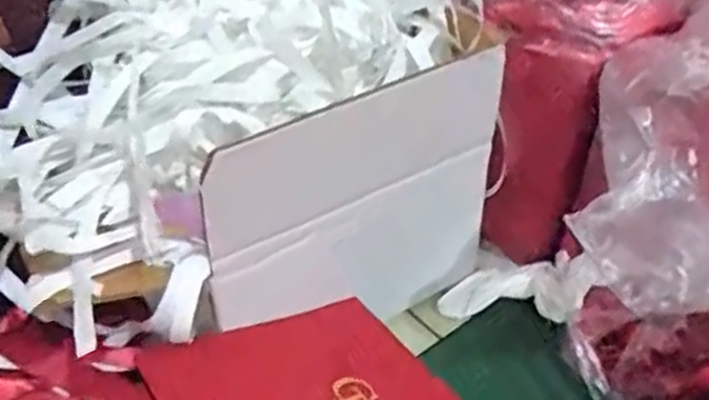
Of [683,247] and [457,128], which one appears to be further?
[457,128]

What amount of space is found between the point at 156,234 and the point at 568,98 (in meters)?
0.268

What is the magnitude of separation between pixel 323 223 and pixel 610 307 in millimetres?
187

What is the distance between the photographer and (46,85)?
0.395 m

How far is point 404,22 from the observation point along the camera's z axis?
43.6cm

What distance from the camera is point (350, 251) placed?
17.42 inches

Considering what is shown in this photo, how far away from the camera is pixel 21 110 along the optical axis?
15.76 inches

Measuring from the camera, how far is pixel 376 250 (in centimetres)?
45.5

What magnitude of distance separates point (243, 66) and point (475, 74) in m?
0.129

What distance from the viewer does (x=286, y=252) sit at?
41.2 cm

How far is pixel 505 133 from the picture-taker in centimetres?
48.9

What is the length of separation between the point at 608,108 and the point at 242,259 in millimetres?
213

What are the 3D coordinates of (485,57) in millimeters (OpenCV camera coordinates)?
(71, -77, 408)

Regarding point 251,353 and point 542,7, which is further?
point 542,7

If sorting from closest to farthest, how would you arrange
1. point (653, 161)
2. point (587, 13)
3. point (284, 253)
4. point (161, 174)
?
point (653, 161) < point (161, 174) < point (284, 253) < point (587, 13)

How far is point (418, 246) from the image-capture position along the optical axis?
1.555 ft

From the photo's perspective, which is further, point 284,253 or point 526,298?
point 526,298

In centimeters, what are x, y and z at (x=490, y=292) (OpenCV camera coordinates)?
(9.2, 6.2, 51.0)

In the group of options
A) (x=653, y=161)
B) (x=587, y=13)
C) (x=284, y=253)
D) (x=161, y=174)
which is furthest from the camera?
(x=587, y=13)

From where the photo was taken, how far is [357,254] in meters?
0.447

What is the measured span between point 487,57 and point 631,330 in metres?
0.190

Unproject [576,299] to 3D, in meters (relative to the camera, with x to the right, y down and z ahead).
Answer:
(0.137, 0.061, 0.467)

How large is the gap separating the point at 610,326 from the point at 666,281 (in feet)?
0.430
